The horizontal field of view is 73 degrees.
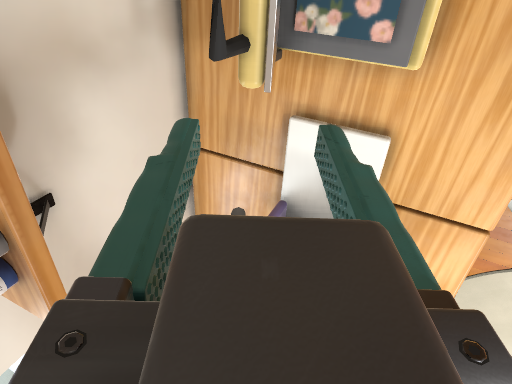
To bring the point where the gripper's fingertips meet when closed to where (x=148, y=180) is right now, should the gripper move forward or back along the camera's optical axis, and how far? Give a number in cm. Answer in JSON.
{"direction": "back", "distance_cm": 5.2}

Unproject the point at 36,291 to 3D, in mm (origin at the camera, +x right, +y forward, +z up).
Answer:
(-194, 305, -88)

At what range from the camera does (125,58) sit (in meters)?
0.501

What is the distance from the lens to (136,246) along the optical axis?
0.290ft

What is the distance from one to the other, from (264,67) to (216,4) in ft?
0.249

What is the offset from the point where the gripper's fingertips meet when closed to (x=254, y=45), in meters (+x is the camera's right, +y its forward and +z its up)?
(-0.002, 0.126, 0.098)

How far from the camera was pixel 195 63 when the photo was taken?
606 millimetres

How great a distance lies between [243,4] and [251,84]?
64mm

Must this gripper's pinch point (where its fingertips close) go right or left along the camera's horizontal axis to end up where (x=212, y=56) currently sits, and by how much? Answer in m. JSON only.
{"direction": "left", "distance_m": 0.034}

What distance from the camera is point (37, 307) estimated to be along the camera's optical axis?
0.326m

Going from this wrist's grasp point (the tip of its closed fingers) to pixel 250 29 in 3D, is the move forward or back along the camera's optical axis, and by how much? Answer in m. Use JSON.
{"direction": "forward", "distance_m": 0.119}

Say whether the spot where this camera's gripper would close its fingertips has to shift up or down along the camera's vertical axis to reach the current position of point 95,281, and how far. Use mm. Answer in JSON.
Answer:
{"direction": "down", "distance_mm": 46}

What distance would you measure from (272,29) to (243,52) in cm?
3.0

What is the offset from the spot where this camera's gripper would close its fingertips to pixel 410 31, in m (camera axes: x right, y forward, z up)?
(0.175, 0.225, 0.156)

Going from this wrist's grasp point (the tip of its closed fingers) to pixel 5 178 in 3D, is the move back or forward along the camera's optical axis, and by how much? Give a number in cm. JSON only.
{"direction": "forward", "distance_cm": 7.7}

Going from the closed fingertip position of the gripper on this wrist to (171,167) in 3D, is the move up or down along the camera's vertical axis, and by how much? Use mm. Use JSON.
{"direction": "down", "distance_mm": 18}

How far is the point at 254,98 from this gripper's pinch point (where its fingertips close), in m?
0.443

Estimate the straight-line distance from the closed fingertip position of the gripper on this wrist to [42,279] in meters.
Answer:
0.249

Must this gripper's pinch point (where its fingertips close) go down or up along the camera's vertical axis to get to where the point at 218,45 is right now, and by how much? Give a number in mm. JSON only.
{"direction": "up", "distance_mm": 83}

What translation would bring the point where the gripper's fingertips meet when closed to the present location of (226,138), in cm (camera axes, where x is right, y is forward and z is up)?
(-5.8, 49.2, 7.6)
